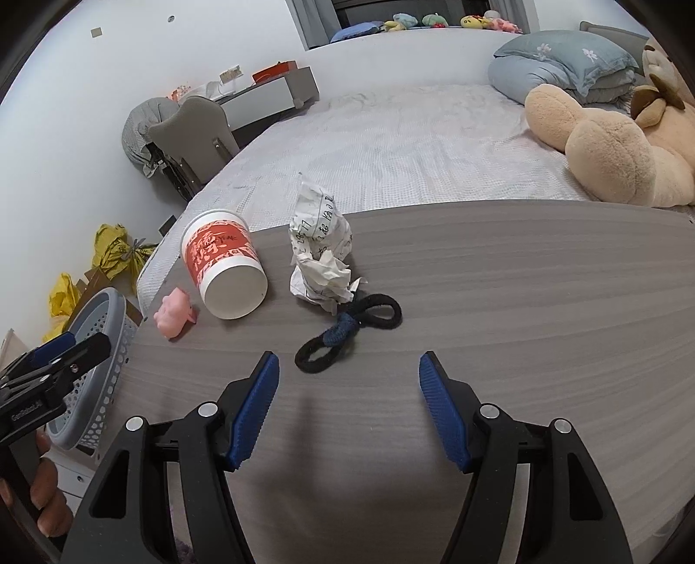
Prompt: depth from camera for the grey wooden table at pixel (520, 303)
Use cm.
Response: 15.2 cm

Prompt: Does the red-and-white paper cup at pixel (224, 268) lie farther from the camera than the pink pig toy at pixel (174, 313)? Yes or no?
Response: no

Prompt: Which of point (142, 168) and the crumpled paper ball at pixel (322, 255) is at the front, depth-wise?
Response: the crumpled paper ball at pixel (322, 255)

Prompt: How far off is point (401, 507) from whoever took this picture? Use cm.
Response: 10.1 cm

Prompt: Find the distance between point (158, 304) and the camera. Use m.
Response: 0.269 m

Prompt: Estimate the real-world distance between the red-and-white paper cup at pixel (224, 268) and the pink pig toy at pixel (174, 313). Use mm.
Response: 87 mm

